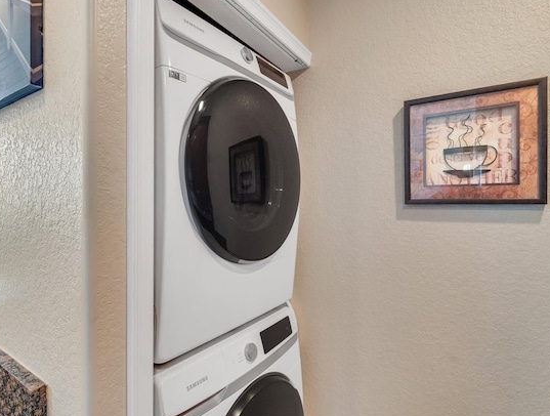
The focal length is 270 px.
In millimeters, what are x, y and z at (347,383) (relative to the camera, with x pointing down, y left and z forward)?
(785, -330, 1264)

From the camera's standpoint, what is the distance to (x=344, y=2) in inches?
46.7

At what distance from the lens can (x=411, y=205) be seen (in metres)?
1.08

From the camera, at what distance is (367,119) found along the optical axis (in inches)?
45.9

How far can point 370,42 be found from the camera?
1.14m

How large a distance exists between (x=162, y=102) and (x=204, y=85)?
5.5 inches

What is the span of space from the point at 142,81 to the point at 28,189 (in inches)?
15.0

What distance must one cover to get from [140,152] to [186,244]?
24cm

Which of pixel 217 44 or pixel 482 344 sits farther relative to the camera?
pixel 482 344

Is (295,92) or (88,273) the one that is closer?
(88,273)

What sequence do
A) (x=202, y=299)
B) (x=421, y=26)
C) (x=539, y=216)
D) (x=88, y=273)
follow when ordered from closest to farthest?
(x=88, y=273) → (x=202, y=299) → (x=539, y=216) → (x=421, y=26)

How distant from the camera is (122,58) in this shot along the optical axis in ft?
1.73

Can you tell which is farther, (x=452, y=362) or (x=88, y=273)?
(x=452, y=362)

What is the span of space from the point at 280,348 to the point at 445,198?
83 cm

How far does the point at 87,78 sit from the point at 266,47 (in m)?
0.79

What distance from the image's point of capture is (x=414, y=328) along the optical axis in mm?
1101

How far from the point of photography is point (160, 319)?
629 millimetres

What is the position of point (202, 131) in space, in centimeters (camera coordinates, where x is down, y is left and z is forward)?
(-19, 18, 67)

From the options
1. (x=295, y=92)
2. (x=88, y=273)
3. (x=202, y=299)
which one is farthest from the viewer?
(x=295, y=92)

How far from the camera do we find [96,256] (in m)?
0.50

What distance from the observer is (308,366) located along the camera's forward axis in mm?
1368

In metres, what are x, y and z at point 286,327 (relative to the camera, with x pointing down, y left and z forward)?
(0.45, -0.05, 1.07)

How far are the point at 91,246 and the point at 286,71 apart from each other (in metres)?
1.21
